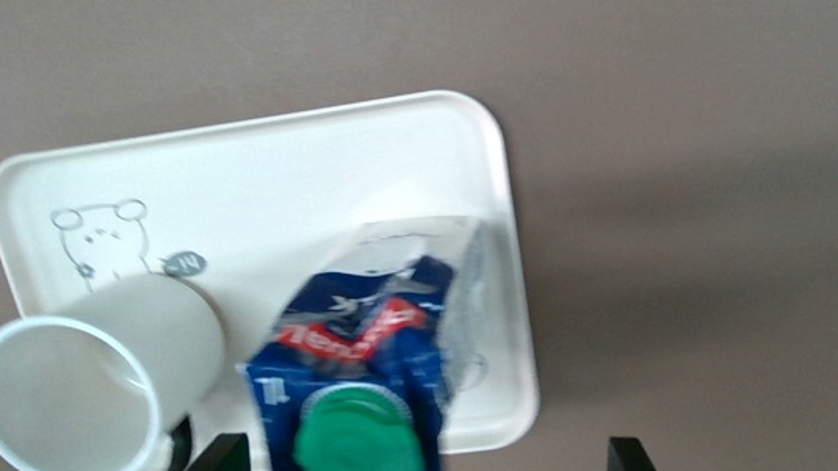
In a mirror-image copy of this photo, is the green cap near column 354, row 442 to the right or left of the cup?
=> left
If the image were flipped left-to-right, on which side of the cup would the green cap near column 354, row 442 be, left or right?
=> left
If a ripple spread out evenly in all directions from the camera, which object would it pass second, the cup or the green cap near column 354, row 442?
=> the cup
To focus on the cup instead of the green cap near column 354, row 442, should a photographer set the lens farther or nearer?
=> farther
